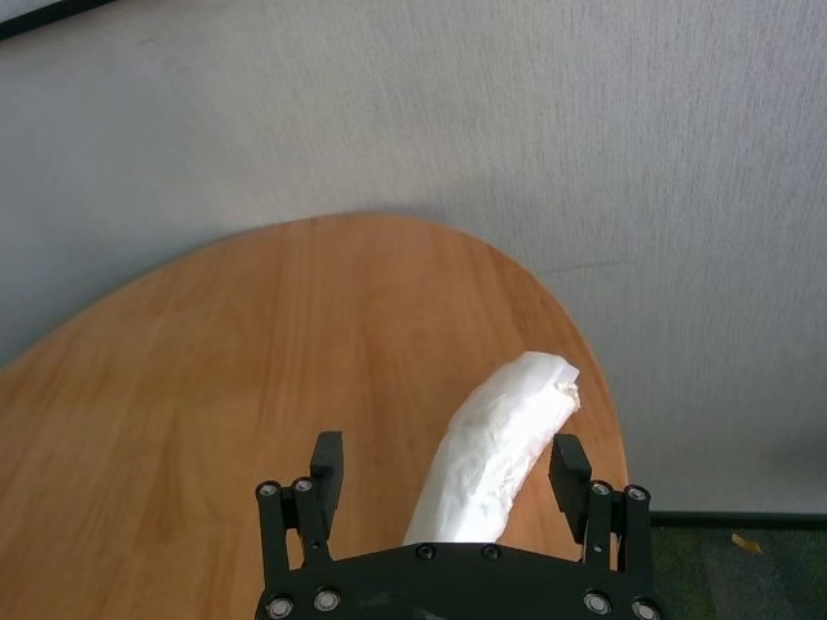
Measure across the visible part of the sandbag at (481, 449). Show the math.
Physical size ≈ 4.7 cm
Edges: (447, 428), (526, 477)
Apparent size = √((526 − 447)² + (477 − 428)²) = 93 px
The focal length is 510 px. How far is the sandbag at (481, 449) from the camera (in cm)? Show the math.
Distance = focal length × physical size ÷ apparent size = 510 × 4.7 ÷ 93 = 25.8 cm
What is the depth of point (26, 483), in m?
0.388
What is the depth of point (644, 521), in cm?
12.8
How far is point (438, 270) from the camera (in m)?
0.430
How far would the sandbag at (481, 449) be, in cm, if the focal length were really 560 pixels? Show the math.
Distance = focal length × physical size ÷ apparent size = 560 × 4.7 ÷ 93 = 28.3 cm
